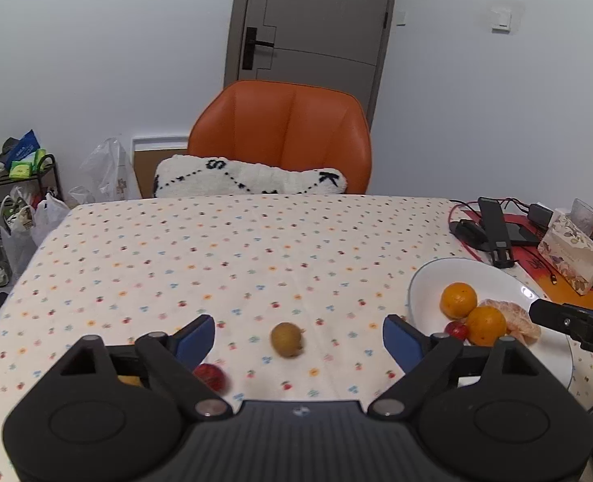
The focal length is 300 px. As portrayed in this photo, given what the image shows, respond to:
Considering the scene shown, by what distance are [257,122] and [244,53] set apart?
2.849ft

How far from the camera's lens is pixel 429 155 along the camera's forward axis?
126.5 centimetres

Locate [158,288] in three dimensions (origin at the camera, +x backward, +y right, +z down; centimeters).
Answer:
(-27.7, -13.8, 4.7)

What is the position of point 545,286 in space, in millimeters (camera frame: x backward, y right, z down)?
(-367, 406, 73)

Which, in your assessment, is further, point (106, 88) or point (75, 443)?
point (106, 88)

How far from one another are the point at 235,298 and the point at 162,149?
1397 millimetres

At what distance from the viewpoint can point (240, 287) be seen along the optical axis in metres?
0.296

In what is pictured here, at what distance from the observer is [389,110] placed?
5.010ft

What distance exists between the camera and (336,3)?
1.258 m

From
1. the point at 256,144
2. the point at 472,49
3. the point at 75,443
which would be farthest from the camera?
the point at 472,49

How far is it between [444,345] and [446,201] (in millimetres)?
566

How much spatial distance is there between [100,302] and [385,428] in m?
0.288

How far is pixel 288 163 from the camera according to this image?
0.792 m

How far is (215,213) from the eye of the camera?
0.412 m

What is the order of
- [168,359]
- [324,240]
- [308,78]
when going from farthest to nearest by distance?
1. [308,78]
2. [324,240]
3. [168,359]

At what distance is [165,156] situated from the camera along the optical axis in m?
1.433

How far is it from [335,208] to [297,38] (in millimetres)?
1333

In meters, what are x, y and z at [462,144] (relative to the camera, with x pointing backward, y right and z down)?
(-1.061, 0.677, -0.398)

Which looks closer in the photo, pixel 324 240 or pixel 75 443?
pixel 75 443

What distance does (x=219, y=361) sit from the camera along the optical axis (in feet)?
0.725

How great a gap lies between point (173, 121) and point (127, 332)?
1492 mm

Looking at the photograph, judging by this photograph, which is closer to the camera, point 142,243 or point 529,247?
point 142,243

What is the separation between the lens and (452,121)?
3.599 feet
